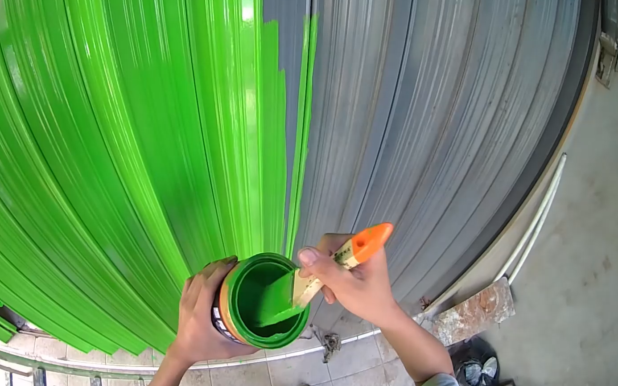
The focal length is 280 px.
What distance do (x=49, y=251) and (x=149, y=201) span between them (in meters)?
0.30

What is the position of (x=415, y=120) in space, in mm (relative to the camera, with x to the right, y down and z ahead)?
(204, -135, 480)

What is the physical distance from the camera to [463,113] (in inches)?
20.49

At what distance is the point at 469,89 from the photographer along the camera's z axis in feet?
1.58

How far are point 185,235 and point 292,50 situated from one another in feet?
1.28

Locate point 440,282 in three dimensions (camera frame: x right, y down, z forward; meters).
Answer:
(0.724, 0.472, 1.301)

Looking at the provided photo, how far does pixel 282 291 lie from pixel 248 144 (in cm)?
21.9

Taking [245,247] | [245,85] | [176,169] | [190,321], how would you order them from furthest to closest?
1. [245,247]
2. [176,169]
3. [245,85]
4. [190,321]

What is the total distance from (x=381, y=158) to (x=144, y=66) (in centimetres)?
46.9

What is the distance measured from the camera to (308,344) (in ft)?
4.07

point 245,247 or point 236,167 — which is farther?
point 245,247

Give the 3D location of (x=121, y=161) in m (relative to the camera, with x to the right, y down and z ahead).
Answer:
(-0.314, -0.054, 0.385)

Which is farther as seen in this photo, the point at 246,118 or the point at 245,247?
the point at 245,247

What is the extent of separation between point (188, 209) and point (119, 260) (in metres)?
0.23

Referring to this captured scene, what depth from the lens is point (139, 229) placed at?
1.610 ft

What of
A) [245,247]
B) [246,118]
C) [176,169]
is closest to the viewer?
[246,118]

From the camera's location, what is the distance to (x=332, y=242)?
23.2cm

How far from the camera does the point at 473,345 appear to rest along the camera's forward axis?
4.178 feet

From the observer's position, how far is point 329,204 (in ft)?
1.83

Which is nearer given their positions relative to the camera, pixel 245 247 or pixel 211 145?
pixel 211 145

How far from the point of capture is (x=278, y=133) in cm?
40.4

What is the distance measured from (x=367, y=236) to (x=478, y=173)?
2.200ft

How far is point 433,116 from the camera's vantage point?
0.46 m
